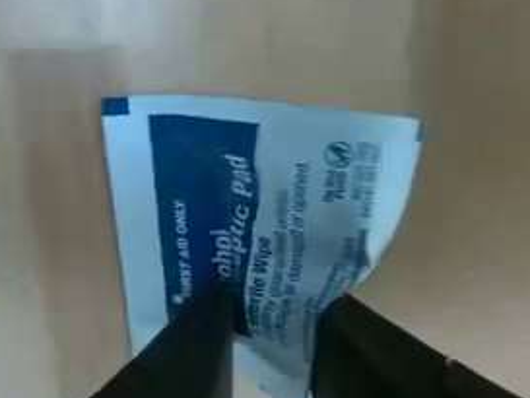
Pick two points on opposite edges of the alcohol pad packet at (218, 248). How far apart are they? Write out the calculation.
Real size ≈ 4.2 cm
Edge pixels: (119, 238), (372, 266)
Size in pixels = √((372 - 119)² + (266 - 238)²) = 255 px
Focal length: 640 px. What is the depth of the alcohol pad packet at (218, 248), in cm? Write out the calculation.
Distance from the camera = focal length × real size / size in pixels = 640 × 4.2 / 255 = 10.5 cm
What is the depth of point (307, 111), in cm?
9.3
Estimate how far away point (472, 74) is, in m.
0.100
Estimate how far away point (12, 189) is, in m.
0.107
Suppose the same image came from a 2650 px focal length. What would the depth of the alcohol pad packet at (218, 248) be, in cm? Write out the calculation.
Distance from the camera = focal length × real size / size in pixels = 2650 × 4.2 / 255 = 43.6 cm
